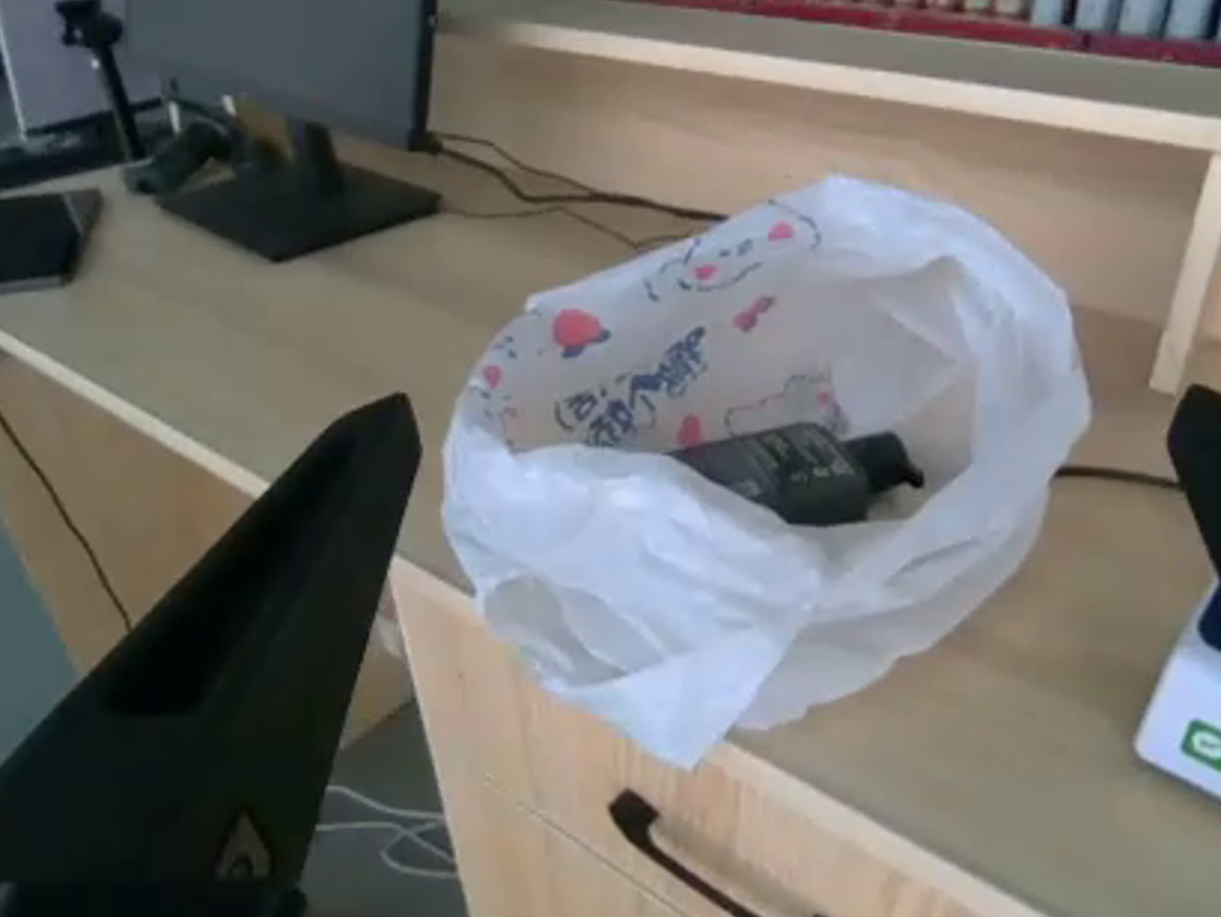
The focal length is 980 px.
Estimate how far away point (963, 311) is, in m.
0.486
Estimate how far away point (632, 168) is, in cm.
87.6
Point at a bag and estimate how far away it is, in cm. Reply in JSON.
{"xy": [856, 314], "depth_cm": 51.9}
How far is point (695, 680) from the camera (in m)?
0.338
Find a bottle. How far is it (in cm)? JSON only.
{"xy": [814, 477], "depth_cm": 45.7}
